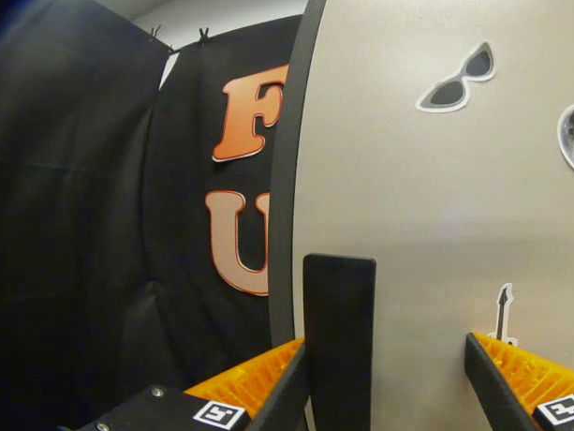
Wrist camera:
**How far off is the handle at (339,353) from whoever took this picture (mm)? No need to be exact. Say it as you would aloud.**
One hundred seventeen millimetres

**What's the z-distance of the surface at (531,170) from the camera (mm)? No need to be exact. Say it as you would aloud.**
One hundred five millimetres

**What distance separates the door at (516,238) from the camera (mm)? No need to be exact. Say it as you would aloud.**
One hundred eight millimetres

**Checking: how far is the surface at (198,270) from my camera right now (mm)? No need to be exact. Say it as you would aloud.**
Eight hundred sixty-four millimetres

